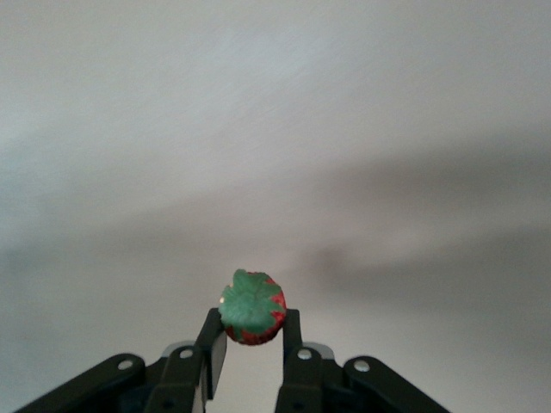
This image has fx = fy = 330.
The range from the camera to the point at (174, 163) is 9 inches.
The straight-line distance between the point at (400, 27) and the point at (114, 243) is 10 inches.
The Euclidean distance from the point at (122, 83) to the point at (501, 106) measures 9 inches.
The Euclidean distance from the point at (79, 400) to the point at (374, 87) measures 8 inches.
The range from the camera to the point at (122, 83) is 9 inches.
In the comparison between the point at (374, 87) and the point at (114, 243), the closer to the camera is the point at (374, 87).
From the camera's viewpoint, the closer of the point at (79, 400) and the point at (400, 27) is the point at (79, 400).
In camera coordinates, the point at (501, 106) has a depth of 7 inches.
